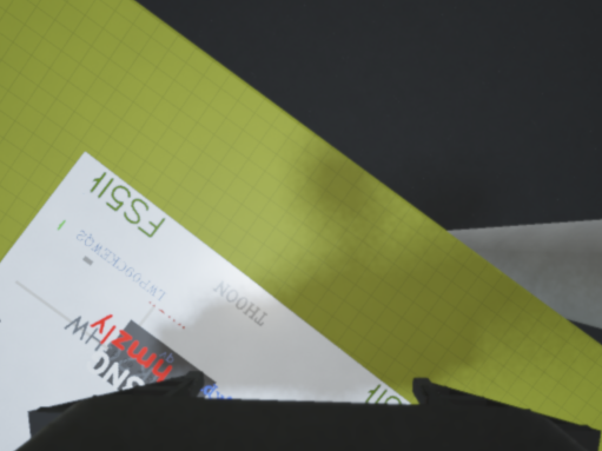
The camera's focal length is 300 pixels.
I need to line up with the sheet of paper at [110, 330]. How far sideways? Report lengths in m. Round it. Roughly 0.10 meters left.
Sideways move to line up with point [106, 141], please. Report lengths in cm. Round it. My estimate is 10 centimeters left.
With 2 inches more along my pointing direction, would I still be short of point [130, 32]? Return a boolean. False
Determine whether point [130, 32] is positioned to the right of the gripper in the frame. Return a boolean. False
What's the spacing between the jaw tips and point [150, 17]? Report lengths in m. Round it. It's 0.18 meters.
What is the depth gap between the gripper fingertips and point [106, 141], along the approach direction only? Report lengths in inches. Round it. Estimated 1 inch.
